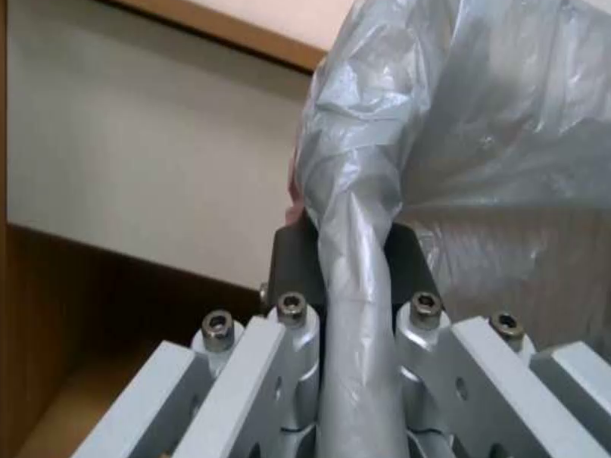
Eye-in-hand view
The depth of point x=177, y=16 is 10 inches.
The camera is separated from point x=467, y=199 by 7 inches.
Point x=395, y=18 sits 5 inches from the camera.
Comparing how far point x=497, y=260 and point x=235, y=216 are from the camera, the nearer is point x=497, y=260.
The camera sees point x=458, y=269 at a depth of 7 inches.
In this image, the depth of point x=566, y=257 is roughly 7 inches.
